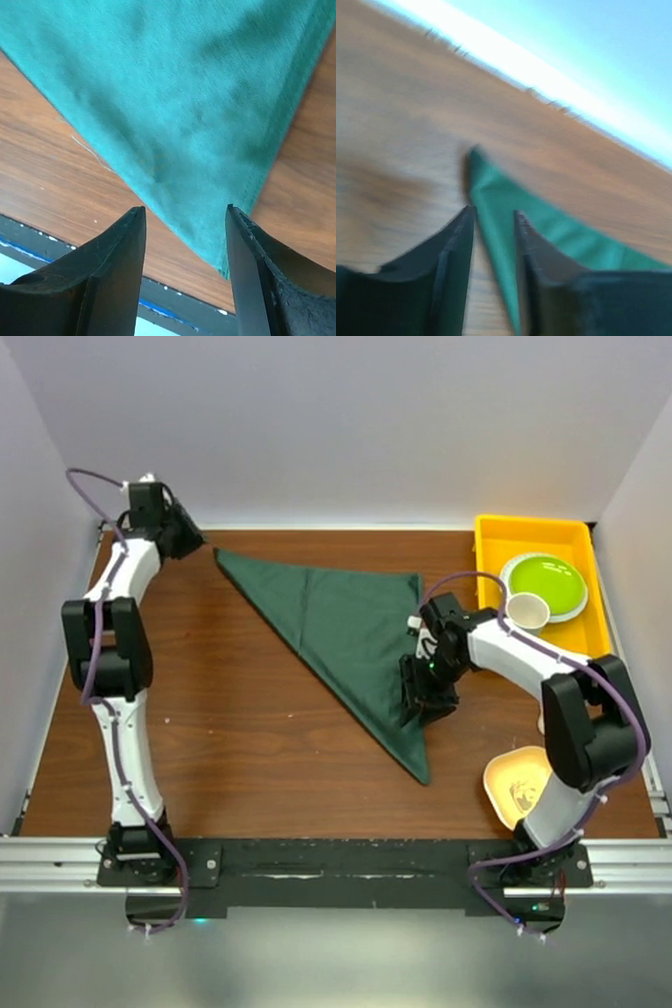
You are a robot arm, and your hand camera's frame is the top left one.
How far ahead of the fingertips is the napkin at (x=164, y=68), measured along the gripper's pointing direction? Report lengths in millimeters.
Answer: 43 millimeters in the pointing direction.
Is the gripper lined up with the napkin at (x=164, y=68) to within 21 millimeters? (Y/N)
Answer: N
